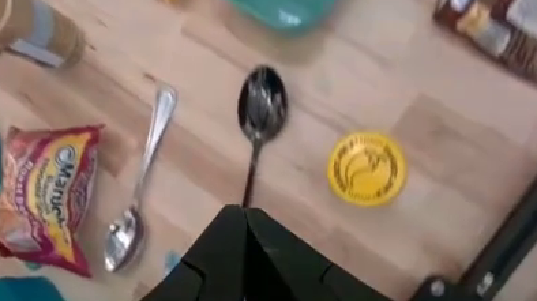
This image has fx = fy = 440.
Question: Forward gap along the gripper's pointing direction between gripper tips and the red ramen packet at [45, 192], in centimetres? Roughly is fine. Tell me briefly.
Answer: Close to 27 centimetres.

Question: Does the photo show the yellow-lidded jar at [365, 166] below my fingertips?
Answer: No.

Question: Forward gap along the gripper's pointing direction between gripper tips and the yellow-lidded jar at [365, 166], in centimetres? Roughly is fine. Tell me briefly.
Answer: Close to 16 centimetres.

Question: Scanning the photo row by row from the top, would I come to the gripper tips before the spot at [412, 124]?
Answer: No.

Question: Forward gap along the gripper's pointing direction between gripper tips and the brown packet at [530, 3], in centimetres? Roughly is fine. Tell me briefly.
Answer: Close to 26 centimetres.

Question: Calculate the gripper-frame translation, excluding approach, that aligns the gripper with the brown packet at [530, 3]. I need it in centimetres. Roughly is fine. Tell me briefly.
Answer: Move 24 centimetres to the right and 4 centimetres up.

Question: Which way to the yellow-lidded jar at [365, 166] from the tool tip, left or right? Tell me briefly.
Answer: The answer is right.

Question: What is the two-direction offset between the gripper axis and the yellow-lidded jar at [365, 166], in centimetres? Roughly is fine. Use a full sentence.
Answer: Move the gripper 9 centimetres to the right and 5 centimetres down.

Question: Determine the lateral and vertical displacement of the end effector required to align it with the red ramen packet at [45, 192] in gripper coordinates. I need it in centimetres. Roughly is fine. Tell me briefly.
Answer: Shift 16 centimetres to the left and 12 centimetres down.

